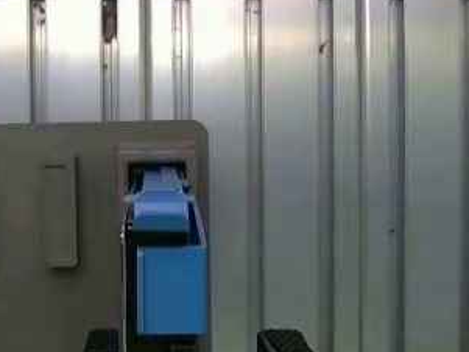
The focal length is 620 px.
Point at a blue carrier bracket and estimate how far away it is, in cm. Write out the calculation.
Location: (165, 231)
Endpoints: (135, 252), (205, 248)
Span in the image = sqrt((205 - 135)^2 + (252 - 248)^2) = 70 px
Physical span: about 2.1 cm
Distance = focal length * physical span / span in the image = 620 * 2.1 / 70 = 18.6 cm
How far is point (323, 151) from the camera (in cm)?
34.7
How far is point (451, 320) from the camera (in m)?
0.35
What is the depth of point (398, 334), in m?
0.35
